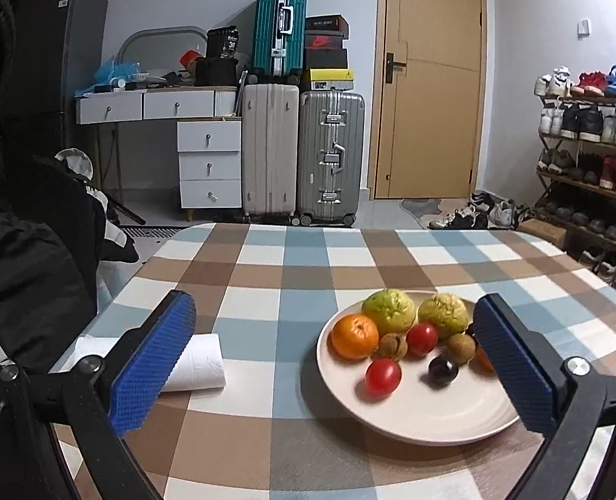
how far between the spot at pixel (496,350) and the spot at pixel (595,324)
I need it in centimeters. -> My estimate is 37.7 centimetres.
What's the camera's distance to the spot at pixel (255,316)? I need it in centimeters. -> The depth is 36.1 centimetres.
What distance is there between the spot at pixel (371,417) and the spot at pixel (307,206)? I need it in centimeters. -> Estimated: 182.9 centimetres.
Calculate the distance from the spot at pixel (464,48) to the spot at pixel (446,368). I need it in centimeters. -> It's about 296.4 centimetres.
